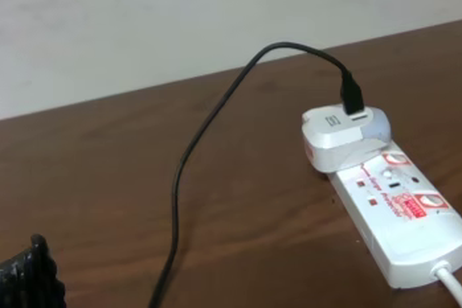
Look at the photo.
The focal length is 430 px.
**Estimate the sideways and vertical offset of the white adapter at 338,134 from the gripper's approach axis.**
2.5 in to the right, 3.3 in down.

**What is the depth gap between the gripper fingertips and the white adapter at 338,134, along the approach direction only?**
9.9 in.

